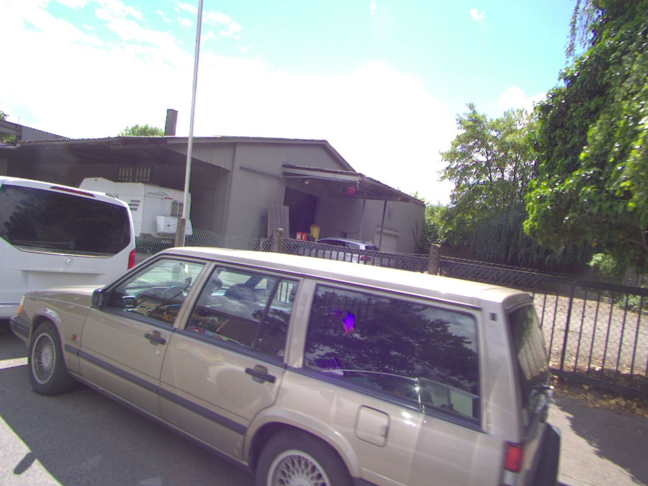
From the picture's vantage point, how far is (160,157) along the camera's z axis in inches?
810

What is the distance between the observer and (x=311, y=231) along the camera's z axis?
2238 cm

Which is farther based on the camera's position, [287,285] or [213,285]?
[213,285]

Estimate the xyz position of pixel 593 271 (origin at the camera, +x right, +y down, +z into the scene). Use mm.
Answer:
(16601, 1683, 23821)

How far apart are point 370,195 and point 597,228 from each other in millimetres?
19175

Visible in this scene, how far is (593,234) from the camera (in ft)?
15.6

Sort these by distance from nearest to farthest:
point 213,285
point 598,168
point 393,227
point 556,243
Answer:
point 213,285 < point 598,168 < point 556,243 < point 393,227

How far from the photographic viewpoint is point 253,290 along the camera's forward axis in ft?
9.59

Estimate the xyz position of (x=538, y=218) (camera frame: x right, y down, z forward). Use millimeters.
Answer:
(2953, -331, 5388)

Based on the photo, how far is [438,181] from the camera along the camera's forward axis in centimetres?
3703

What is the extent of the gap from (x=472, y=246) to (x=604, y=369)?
25.7 m

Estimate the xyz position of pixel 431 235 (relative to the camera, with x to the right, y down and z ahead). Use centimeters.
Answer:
(988, -69, 3636)

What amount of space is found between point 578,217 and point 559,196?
1.32 ft

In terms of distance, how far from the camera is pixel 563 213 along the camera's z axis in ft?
15.8

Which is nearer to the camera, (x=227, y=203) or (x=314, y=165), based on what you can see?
(x=227, y=203)

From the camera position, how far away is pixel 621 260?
5.00 m

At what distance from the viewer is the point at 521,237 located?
1060 inches

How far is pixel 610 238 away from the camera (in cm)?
464

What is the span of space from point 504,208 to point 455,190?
5.59m

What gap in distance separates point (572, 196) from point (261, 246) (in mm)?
15108

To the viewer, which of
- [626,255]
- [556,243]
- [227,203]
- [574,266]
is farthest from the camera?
[574,266]

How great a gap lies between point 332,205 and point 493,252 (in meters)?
12.5

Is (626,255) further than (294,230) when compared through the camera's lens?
No
